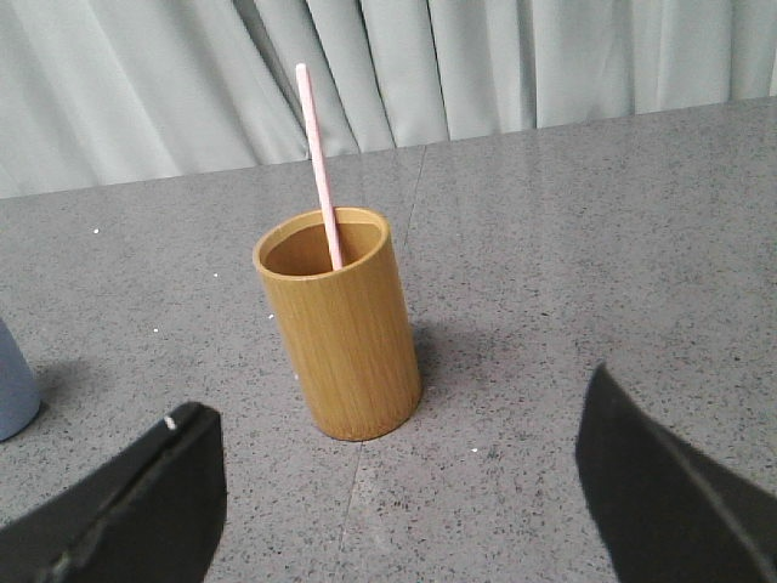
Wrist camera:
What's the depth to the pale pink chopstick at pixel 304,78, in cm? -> Around 36.2cm
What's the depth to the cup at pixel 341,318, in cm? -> Around 33.1cm
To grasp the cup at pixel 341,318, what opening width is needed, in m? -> Around 0.075m
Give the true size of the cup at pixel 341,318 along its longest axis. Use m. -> Around 0.150m
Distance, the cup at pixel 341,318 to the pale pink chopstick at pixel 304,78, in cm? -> Around 14.8cm
